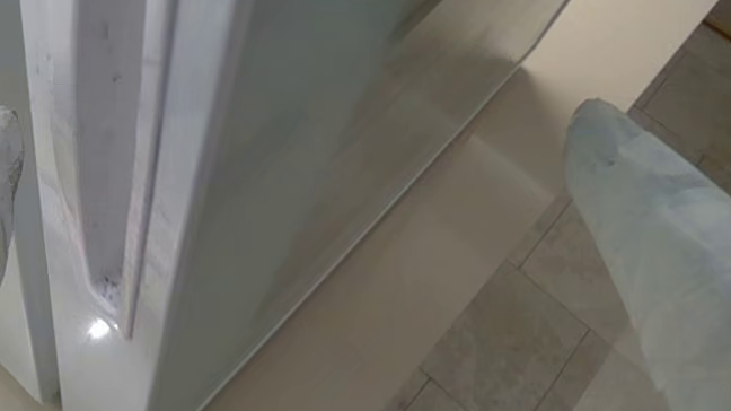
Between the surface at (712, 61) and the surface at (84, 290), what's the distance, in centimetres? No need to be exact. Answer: 230 centimetres
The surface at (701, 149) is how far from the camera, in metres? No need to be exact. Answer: 1.99 metres
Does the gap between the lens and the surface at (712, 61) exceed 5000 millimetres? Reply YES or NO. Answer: NO
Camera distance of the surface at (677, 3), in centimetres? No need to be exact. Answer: 65 centimetres
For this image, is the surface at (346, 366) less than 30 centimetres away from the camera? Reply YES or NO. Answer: NO
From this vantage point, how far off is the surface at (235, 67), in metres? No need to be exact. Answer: 0.10 metres
